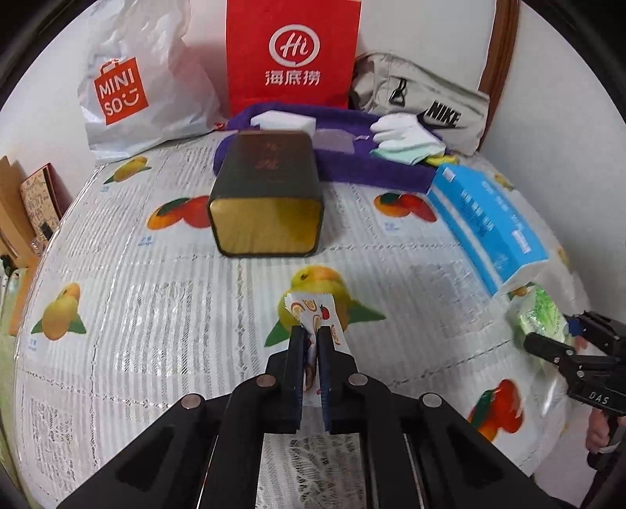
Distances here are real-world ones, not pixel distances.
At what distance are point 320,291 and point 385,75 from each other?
0.45m

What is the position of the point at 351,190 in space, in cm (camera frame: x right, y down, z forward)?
(4.9, -9.4, 26.3)

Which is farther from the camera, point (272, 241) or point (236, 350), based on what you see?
point (272, 241)

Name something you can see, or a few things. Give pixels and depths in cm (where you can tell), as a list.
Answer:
- small white sachet (315,311): 12.8 cm
- dark tin (266,200): 14.9 cm
- white Miniso bag (129,94)
- purple towel (352,165): 25.2 cm
- red paper bag (292,55)
- pack (542,315)

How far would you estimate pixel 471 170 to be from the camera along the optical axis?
0.23 meters

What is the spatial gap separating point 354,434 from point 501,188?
0.53 metres

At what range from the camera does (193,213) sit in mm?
219

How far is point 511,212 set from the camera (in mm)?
189

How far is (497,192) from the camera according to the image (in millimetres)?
210

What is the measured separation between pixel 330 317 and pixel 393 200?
7.63 inches

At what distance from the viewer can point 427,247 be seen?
0.22 metres

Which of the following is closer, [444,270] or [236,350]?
[236,350]

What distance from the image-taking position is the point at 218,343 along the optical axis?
147 mm

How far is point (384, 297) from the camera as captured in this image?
0.601 ft

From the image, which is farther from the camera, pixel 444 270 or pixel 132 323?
pixel 444 270

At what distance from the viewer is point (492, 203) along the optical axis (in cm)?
19.3

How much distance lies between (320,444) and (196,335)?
4.22 inches

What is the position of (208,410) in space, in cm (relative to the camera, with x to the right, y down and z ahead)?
(-3.3, 4.5, 6.4)
